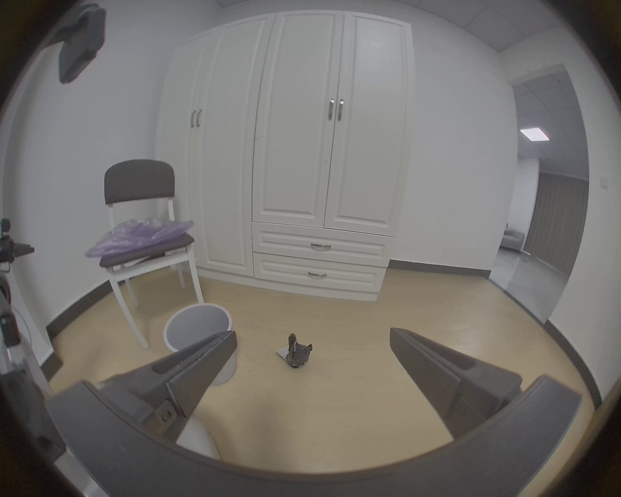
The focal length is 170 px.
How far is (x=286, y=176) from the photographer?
0.806 meters

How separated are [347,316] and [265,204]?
0.768 meters

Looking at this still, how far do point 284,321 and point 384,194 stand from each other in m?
0.827

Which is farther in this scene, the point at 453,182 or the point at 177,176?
the point at 453,182

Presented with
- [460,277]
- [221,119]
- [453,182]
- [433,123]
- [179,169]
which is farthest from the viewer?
[460,277]

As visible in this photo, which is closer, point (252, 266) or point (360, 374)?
point (360, 374)

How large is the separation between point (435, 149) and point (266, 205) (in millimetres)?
1461

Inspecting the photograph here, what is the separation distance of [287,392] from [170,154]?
1.427 metres

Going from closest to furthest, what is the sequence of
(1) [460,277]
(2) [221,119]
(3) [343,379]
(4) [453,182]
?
(3) [343,379] < (2) [221,119] < (4) [453,182] < (1) [460,277]

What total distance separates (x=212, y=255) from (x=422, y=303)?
1486mm

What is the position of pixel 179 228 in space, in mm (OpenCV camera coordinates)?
(-520, -80, 563)

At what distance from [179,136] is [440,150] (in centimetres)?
197.3

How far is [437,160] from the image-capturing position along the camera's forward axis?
1.125m

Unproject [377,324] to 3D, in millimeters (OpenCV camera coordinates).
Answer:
(374, 418, 841)

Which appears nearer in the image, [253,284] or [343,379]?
[343,379]

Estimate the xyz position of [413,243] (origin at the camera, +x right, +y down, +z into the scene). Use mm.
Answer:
(964, -47, 1411)

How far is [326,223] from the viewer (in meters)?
0.872

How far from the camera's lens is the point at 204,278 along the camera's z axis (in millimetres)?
1088

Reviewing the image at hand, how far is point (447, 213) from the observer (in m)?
1.266

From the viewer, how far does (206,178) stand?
2.749 feet

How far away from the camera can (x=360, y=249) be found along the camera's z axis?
896 mm

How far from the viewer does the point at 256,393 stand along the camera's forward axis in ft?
1.518

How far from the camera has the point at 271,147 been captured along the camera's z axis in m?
0.755
